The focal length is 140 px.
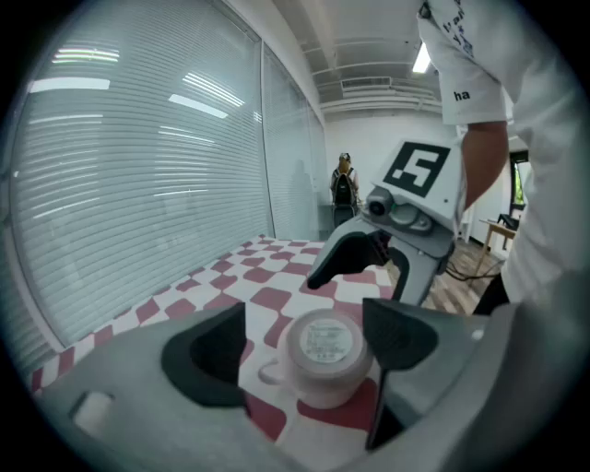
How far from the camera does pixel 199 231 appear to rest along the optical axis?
487mm

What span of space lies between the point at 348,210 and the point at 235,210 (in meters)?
1.858

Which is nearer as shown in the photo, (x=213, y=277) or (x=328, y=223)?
(x=213, y=277)

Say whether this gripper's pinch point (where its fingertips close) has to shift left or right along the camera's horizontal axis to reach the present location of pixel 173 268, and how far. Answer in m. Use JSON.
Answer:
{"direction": "left", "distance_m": 0.458}

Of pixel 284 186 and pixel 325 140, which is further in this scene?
pixel 325 140

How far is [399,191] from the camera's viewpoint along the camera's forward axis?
0.358 feet

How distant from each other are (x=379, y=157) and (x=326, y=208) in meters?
1.694

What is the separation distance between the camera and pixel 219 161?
0.550m

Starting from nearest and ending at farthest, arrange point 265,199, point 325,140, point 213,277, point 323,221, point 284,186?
point 213,277 < point 265,199 < point 284,186 < point 323,221 < point 325,140

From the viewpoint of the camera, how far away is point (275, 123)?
3.098 ft

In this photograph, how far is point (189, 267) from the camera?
43.9 centimetres

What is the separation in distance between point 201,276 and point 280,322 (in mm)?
357

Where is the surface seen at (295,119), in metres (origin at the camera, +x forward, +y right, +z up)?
(1.297, -0.068, 1.305)

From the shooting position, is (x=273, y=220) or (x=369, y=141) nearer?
(x=273, y=220)

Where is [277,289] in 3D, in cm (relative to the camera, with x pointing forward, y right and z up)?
(36.0, -6.6, -14.9)

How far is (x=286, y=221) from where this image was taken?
1.201 m

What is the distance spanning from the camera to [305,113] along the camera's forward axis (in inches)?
62.94

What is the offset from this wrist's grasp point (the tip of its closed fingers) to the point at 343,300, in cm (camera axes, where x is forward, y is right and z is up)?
(19.3, 9.0, -9.9)

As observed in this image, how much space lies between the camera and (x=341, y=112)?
8.415 feet

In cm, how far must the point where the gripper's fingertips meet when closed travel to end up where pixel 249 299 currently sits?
27.7

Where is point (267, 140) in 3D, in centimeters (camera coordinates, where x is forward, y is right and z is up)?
(87.6, -24.3, 68.5)

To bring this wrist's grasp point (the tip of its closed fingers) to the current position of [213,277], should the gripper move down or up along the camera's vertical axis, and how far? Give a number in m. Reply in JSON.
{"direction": "down", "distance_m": 0.091}

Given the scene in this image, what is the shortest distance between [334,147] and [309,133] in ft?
4.403

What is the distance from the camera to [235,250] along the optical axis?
658 millimetres

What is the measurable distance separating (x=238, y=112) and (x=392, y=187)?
3.005 ft

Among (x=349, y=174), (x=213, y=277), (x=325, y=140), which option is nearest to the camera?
(x=213, y=277)

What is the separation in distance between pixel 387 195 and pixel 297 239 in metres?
1.315
